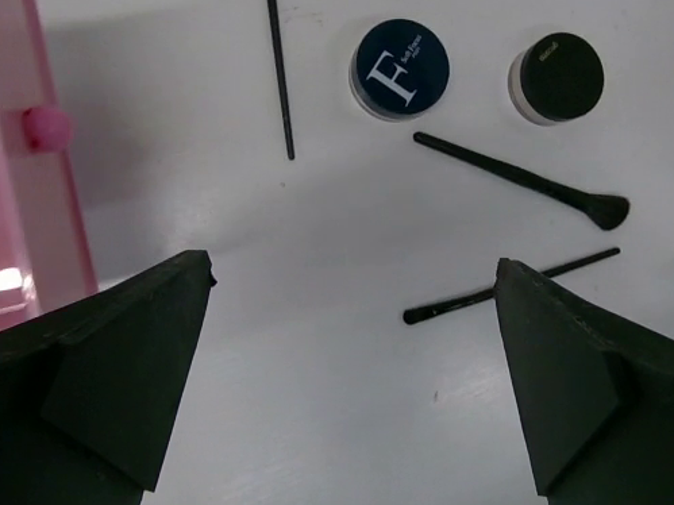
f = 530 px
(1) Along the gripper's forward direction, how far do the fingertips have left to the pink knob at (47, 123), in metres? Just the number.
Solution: 0.074
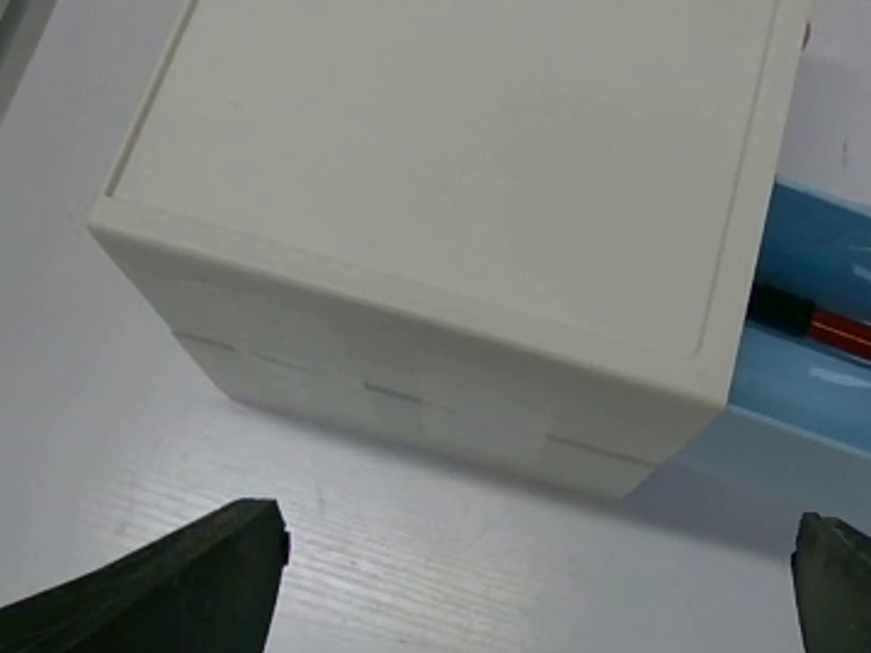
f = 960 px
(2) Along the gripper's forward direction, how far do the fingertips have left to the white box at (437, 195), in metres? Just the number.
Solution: 0.122
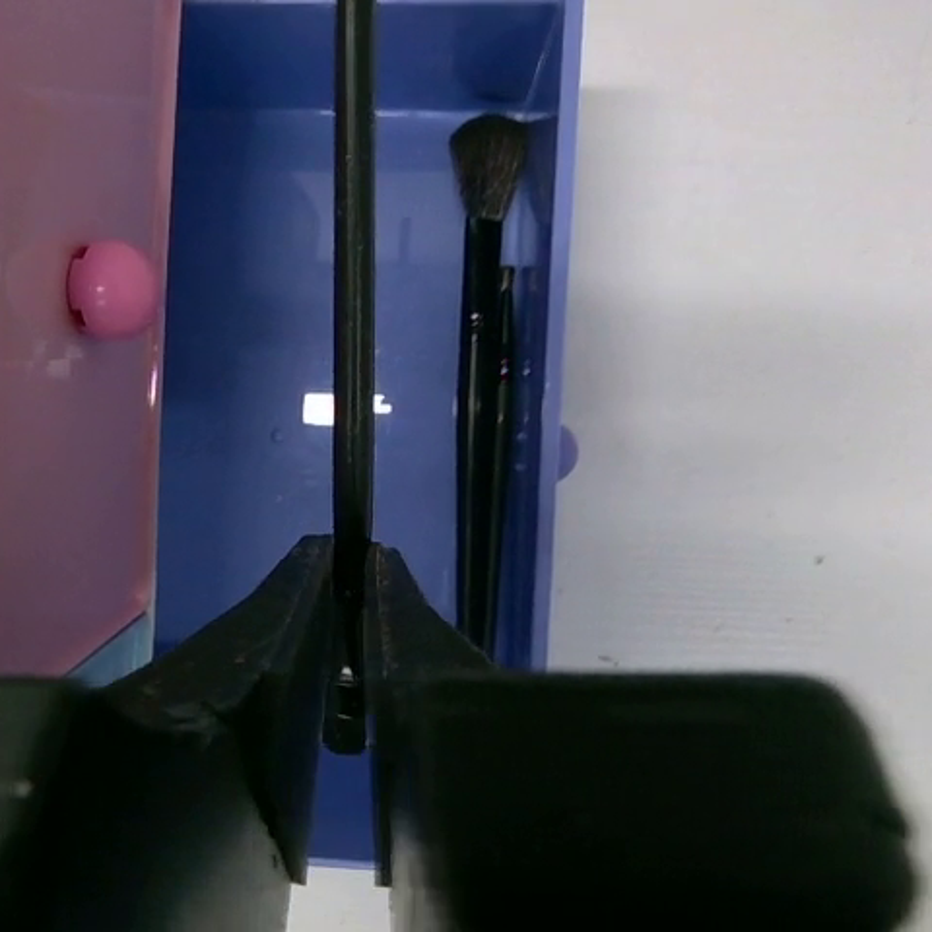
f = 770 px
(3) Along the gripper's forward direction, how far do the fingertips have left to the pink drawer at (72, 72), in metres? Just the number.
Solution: 0.048
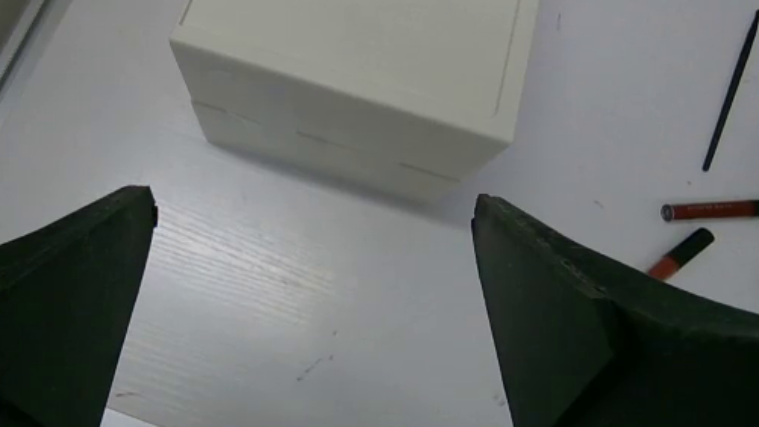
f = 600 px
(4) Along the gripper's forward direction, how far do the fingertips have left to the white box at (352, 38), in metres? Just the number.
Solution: 0.137
